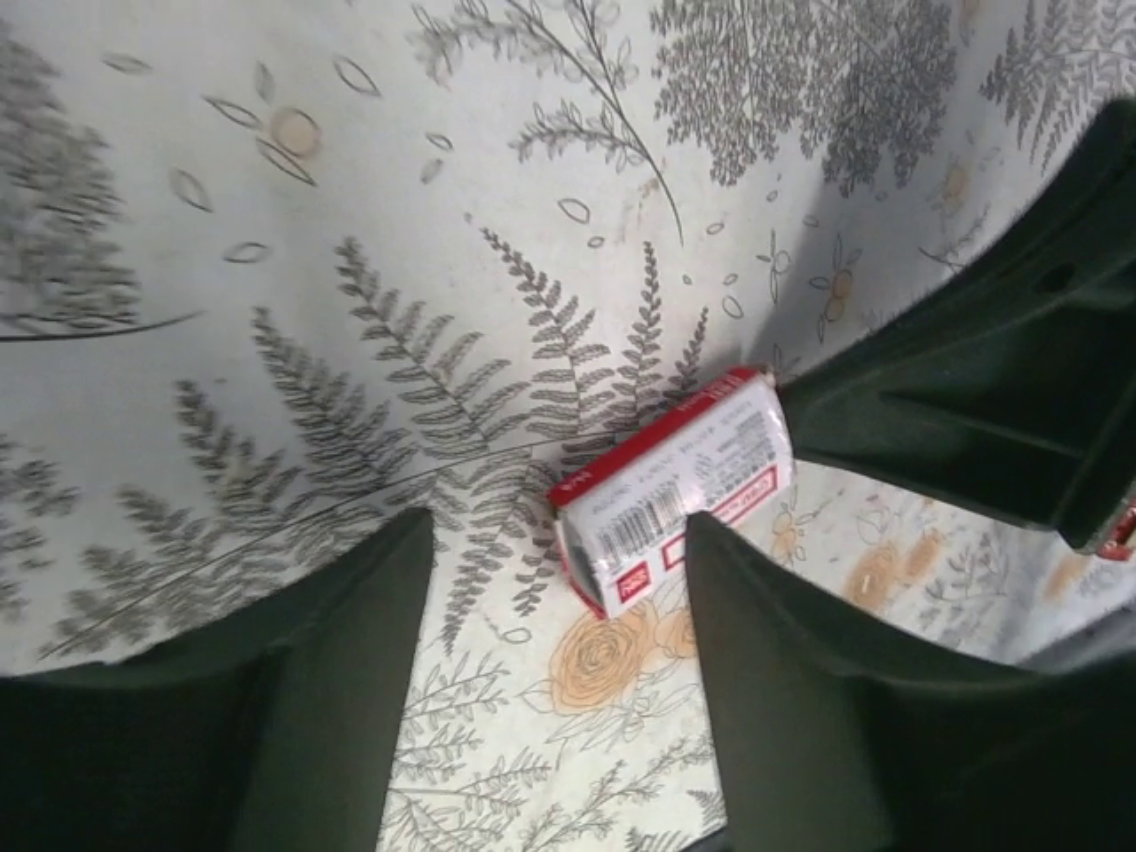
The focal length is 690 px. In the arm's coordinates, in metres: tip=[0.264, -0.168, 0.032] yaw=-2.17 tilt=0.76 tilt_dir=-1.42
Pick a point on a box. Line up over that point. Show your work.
Box: at (716, 453)
Where the gripper would land: (507, 486)
Error right in the image ~ 0.054 m
Error up in the image ~ 0.001 m
Image right, in the arm's axes = (cos(yaw), sin(yaw)) = (cos(-2.17), sin(-2.17)) = (-0.564, -0.826)
Image up, in the arm's axes = (-sin(yaw), cos(yaw)) = (0.826, -0.564)
Move = error right * image right + error up * image up = 0.054 * (-0.564, -0.826) + 0.001 * (0.826, -0.564) = (-0.030, -0.045) m
Goal = tip + move = (0.264, -0.168) + (-0.030, -0.045) = (0.234, -0.213) m
Distance to move = sqrt((-0.030)**2 + (-0.045)**2) = 0.054 m
Already lined up (within 0.02 m)? 0.054 >= 0.02, so no
